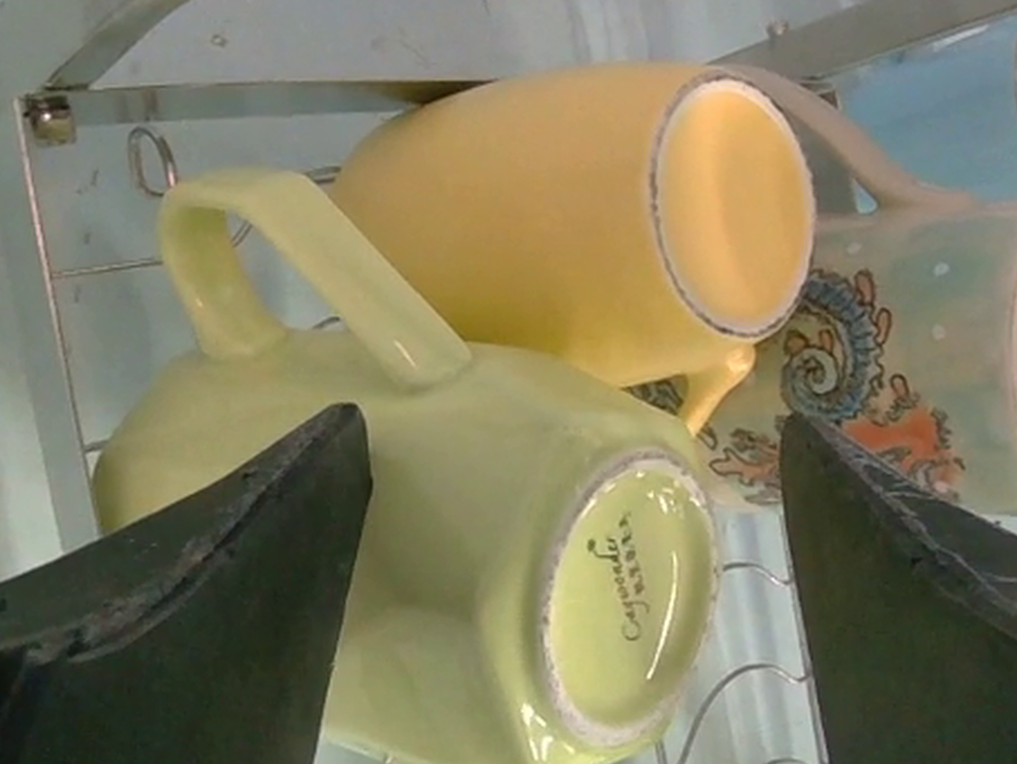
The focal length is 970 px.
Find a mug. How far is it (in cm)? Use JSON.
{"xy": [582, 198], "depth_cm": 19.2}
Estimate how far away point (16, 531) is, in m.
0.239
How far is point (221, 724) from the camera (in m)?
0.089
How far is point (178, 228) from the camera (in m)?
0.174
